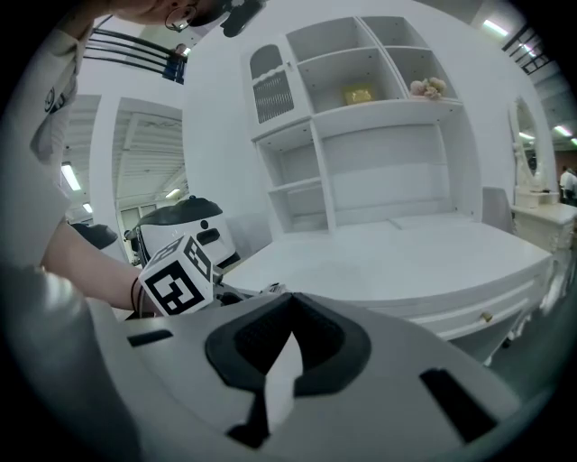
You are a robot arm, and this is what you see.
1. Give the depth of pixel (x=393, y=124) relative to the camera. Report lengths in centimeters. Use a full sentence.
Along the camera's viewing axis, pixel (x=393, y=124) is 48.9cm out.
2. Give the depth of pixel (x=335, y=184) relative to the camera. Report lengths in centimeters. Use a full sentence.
Along the camera's viewing axis, pixel (x=335, y=184) is 70.6cm out.
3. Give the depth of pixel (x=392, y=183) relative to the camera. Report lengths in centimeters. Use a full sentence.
Along the camera's viewing axis, pixel (x=392, y=183) is 59.1cm out.
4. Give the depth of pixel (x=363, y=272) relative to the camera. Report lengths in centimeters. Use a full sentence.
Along the camera's viewing axis, pixel (x=363, y=272) is 28.0cm out.
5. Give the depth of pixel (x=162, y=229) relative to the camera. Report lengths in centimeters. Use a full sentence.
Along the camera's viewing axis, pixel (x=162, y=229) is 53.6cm out.
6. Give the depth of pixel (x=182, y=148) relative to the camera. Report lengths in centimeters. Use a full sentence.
Along the camera's viewing axis, pixel (x=182, y=148) is 210.1cm out.
